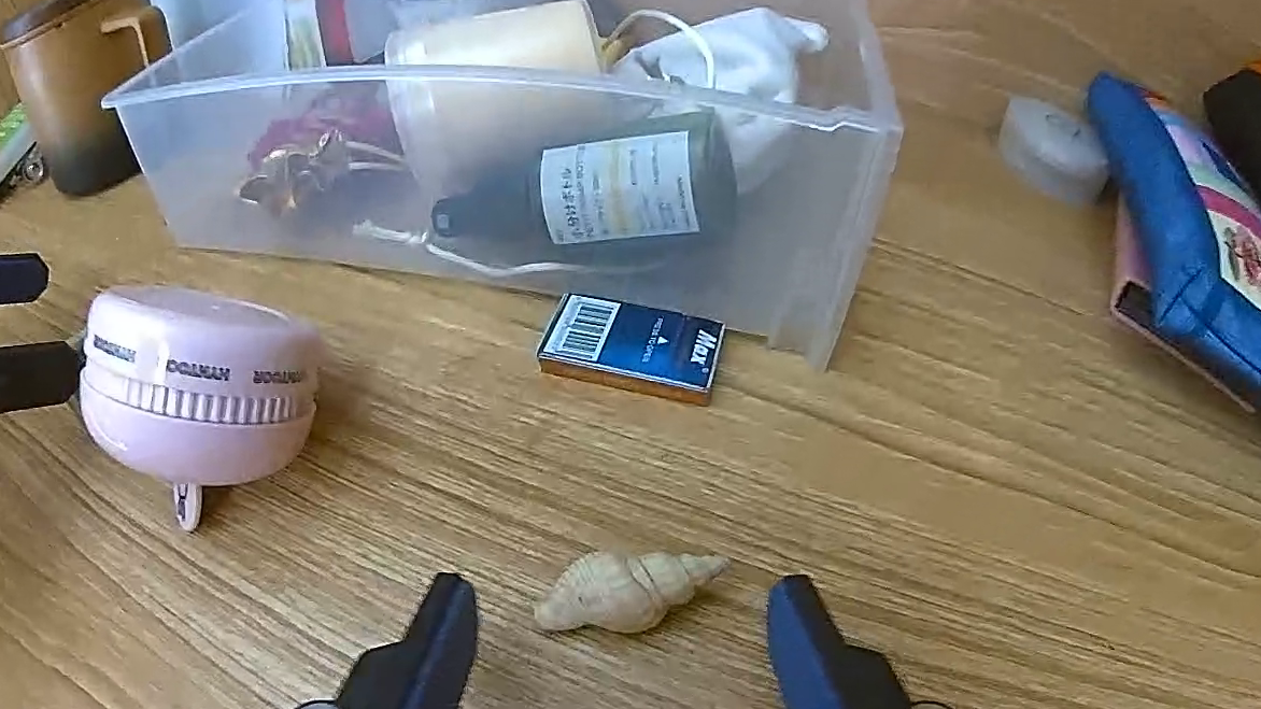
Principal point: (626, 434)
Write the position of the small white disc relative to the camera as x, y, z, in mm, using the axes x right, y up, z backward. [209, 138, -252]
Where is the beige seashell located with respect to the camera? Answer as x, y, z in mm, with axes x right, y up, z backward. [2, -32, -129]
